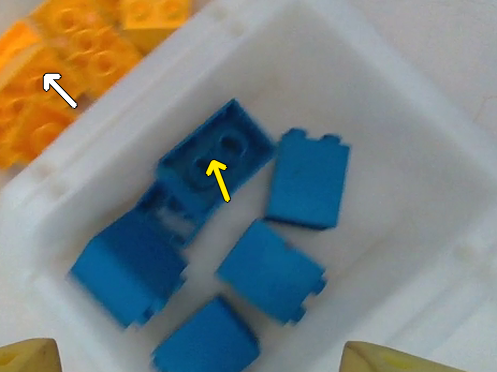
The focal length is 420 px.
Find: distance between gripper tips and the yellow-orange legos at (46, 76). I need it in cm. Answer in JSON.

{"result_cm": 17.5}

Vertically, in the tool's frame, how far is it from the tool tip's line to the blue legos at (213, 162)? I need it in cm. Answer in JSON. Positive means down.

{"down_cm": -0.8}

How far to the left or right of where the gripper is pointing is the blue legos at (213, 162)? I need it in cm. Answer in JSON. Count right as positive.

{"right_cm": 0.6}

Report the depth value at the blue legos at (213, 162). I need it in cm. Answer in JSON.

{"result_cm": 18.5}

